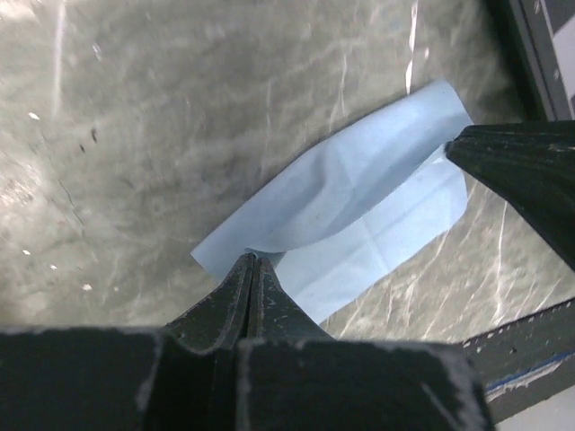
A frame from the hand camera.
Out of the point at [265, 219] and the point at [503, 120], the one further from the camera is the point at [503, 120].
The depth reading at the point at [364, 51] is 16.0cm.
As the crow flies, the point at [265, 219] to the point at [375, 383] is 13.4cm.
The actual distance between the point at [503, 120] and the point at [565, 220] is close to 9.2cm.
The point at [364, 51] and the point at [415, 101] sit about 3.3cm from each other.
